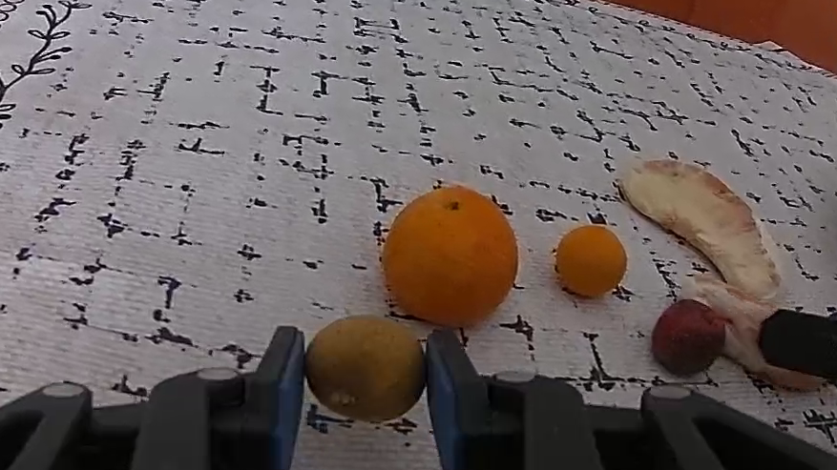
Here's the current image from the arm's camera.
### Name the wider object in real life: the dark fruit at pixel column 691, row 334 or the large orange at pixel column 452, row 253.
The large orange.

### which way does the kiwi move in the image to get to the large orange at pixel column 452, row 253, up or down?
Up.

### Across the image, toward the large orange at pixel column 452, row 253, which way does the dark fruit at pixel column 691, row 334 need to go? Left or right?
Left.

### In this wrist-camera shot, is the small orange at pixel column 591, row 256 to the right or the left of the large orange at pixel column 452, row 253?
Right.

### To get the kiwi over to the large orange at pixel column 452, row 253, would it have to move closer to the camera or farther from the camera?
Farther.

### To end up at the kiwi, should the dark fruit at pixel column 691, row 334 be nudged left or right?
Left.

